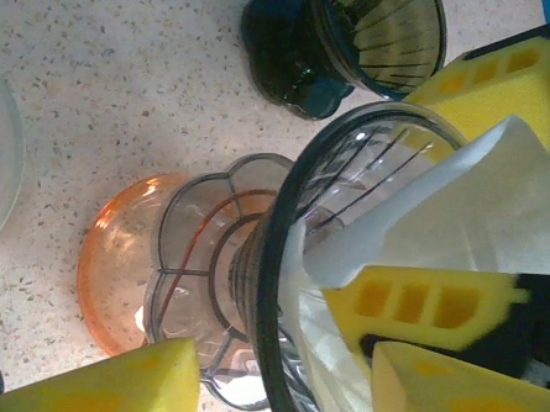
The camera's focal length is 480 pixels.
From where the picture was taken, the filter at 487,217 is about 12.8 centimeters away.
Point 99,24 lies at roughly 24.7 centimeters from the camera.
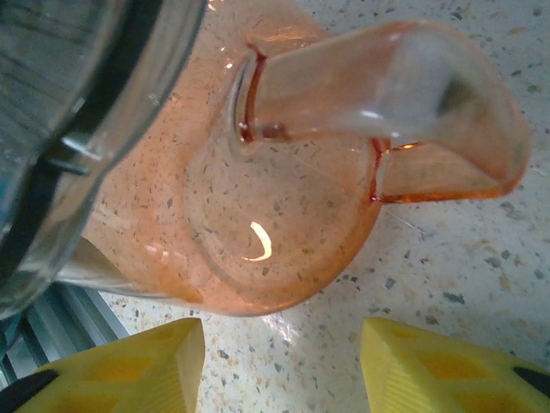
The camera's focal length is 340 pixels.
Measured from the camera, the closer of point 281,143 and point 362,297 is point 362,297.
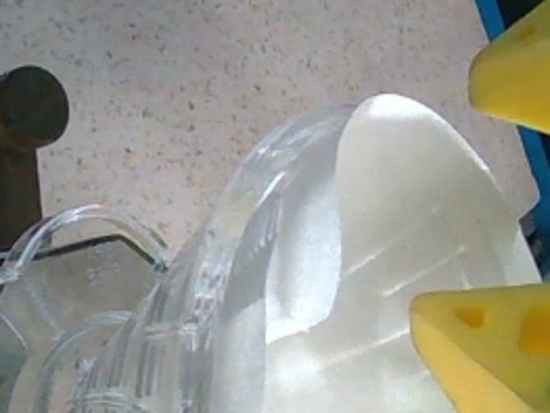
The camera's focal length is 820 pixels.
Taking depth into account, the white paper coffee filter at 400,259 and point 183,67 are 22.0 centimeters apart.
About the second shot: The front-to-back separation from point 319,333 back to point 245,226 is 2.2 centimeters.
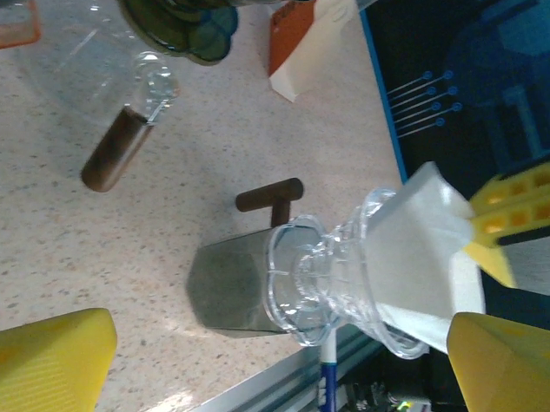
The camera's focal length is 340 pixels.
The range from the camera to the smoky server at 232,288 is 25.7 centimeters.
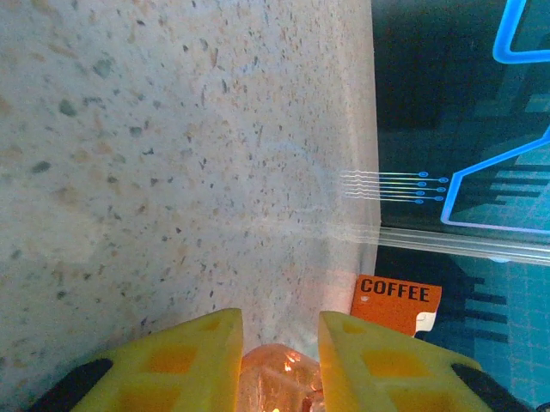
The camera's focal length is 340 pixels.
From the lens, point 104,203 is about 6.7 centimeters away.
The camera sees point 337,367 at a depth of 6.9 centimeters.
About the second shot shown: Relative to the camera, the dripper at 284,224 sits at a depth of 12.7 centimeters.
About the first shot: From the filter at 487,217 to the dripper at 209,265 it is 9.4 centimeters.
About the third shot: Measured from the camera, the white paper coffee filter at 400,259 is 16.9 centimeters away.
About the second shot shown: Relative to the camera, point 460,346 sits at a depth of 7.1 centimeters.
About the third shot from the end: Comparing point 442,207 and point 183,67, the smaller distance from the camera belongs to point 442,207.
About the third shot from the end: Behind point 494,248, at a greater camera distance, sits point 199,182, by 18.9 centimeters.
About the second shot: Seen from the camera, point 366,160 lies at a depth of 11.4 centimeters.
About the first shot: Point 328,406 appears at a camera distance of 10.8 centimeters.
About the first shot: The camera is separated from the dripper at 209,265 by 17.4 centimeters.
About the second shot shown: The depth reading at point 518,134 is 9.4 centimeters.
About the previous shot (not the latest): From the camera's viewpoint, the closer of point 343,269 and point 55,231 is point 343,269.
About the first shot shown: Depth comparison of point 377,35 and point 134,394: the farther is point 377,35.
